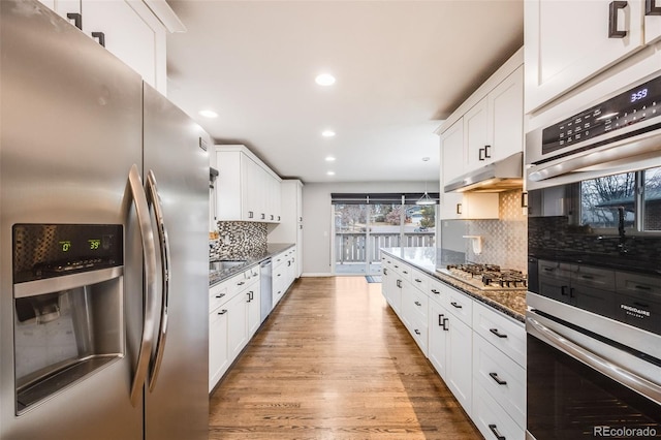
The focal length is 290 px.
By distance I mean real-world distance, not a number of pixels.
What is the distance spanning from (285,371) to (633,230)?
2580mm

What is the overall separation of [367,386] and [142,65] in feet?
8.41

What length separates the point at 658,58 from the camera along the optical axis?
68 cm

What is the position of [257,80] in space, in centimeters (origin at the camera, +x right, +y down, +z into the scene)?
(-55, -106, 219)

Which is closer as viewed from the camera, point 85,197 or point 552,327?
point 85,197

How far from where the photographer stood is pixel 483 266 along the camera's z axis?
2.48 m

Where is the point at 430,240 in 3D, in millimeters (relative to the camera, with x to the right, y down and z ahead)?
(2675, 541, 7781)

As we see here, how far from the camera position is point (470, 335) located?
177 centimetres

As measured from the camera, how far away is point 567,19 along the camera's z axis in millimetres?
913

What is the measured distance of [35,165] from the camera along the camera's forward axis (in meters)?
0.60

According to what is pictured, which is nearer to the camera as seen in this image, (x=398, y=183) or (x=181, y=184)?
(x=181, y=184)

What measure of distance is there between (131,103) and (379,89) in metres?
1.91

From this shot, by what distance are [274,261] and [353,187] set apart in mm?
3591

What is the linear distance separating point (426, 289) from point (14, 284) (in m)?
2.62

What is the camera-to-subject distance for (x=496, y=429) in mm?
1483

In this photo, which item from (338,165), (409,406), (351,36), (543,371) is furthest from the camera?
(338,165)

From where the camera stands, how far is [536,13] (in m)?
1.06

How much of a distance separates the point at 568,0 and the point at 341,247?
23.2 feet

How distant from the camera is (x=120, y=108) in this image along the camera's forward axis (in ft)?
2.74

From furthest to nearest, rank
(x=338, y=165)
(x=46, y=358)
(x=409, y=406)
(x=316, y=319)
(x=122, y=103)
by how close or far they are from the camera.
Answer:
(x=338, y=165), (x=316, y=319), (x=409, y=406), (x=122, y=103), (x=46, y=358)

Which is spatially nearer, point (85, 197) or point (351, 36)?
point (85, 197)

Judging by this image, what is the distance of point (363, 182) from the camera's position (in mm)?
7262

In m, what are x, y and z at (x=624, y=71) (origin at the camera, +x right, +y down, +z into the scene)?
(0.76, -0.38, 0.75)
